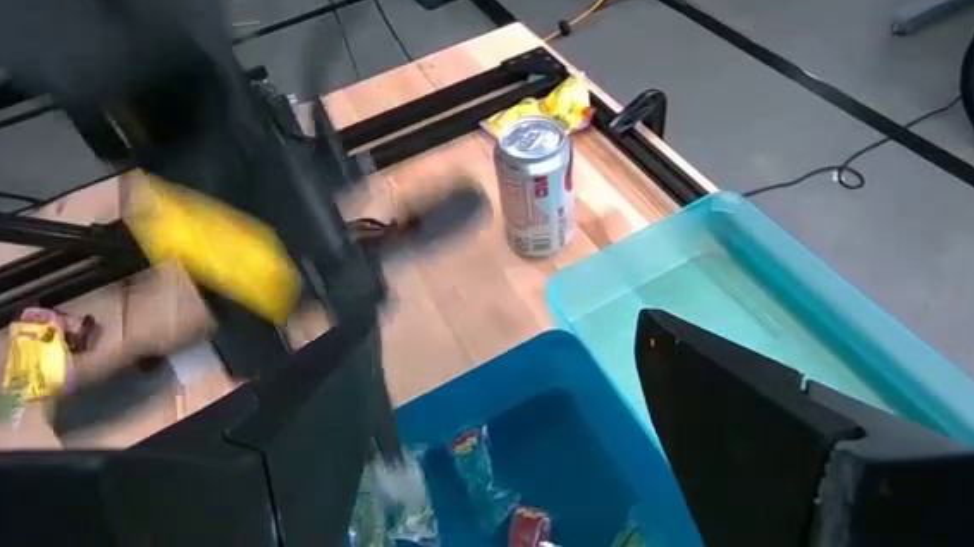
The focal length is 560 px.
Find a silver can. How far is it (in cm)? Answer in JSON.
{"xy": [534, 143], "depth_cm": 45.0}
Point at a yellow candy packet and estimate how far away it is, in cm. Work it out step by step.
Pixel: (36, 375)
Edges: (36, 398), (41, 325)
Size in pixels = sqrt((41 - 36)**2 + (398 - 325)**2) = 73 px
Real size ~ 6.7 cm
Distance from the camera = focal length * real size / size in pixels = 560 * 6.7 / 73 = 51.4 cm
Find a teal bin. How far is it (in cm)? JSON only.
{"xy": [711, 265], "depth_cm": 49.1}
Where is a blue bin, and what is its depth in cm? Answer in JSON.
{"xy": [577, 460], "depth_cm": 40.1}
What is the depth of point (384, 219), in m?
0.592
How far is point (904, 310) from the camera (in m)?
1.340
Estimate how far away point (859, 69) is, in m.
1.936
